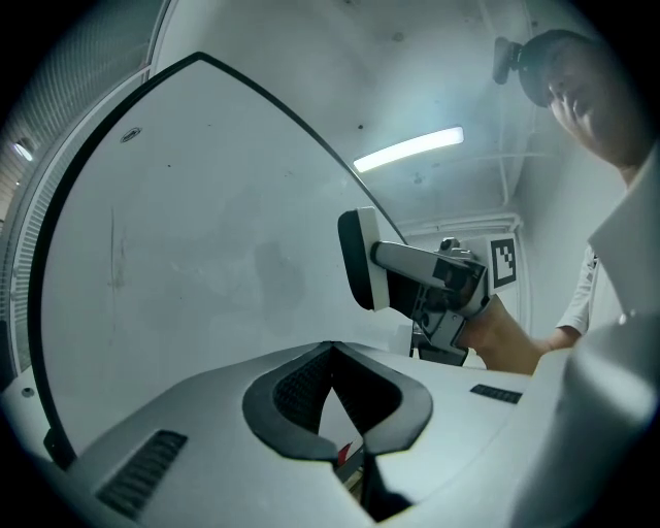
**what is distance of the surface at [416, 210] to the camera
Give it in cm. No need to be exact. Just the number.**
252

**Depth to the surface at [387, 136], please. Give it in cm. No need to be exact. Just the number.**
183

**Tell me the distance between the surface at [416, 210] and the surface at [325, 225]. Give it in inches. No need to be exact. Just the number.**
113

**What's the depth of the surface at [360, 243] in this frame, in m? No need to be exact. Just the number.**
0.15

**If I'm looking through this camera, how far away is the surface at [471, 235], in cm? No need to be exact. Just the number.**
214

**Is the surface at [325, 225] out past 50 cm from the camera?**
No

